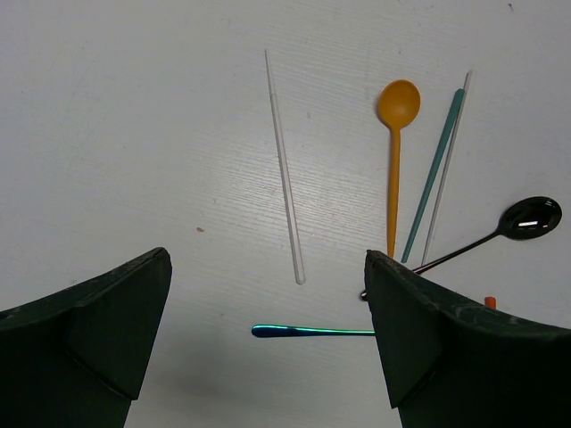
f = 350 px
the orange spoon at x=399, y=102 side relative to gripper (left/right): Right
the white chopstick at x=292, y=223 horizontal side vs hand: Right
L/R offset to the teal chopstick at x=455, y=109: 18.5 cm right
